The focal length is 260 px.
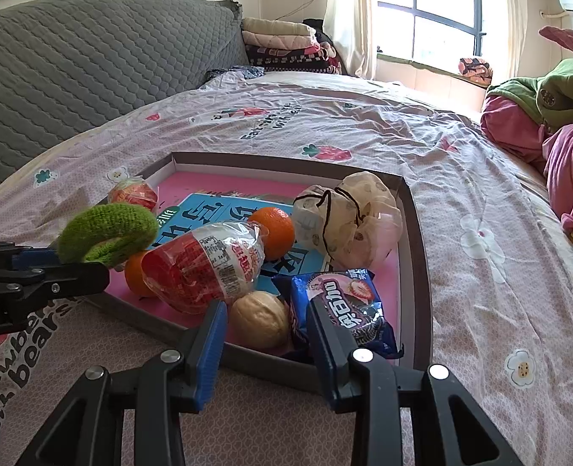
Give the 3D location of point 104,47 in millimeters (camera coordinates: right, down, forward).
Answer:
(-615, -656, 561)

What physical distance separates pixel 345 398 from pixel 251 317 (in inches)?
3.12

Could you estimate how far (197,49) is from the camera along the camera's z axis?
1.035m

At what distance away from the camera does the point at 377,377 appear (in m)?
0.062

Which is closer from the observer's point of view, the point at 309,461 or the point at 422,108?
the point at 309,461

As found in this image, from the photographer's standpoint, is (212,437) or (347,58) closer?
(212,437)

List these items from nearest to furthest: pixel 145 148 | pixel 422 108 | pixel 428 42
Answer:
pixel 145 148
pixel 422 108
pixel 428 42

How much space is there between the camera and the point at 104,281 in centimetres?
12.6

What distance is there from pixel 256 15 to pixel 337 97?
7.214 ft

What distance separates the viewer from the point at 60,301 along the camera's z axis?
0.157 m

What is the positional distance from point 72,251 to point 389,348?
7.18 inches

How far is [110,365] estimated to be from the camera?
0.401 ft

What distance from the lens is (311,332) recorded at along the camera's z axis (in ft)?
0.317

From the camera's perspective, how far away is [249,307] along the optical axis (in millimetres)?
135

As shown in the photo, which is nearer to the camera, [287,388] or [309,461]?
[309,461]

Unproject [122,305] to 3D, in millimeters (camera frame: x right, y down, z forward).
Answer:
(-98, 43, 130)

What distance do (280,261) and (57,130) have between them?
0.794 m

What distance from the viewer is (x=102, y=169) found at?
0.334 meters

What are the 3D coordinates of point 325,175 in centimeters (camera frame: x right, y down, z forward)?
(4.5, -6.6, 29.0)

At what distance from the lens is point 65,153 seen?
1.380ft

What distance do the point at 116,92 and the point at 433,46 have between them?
11.082ft

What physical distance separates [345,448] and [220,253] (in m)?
0.125

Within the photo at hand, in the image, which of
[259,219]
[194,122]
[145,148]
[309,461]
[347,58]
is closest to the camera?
[309,461]
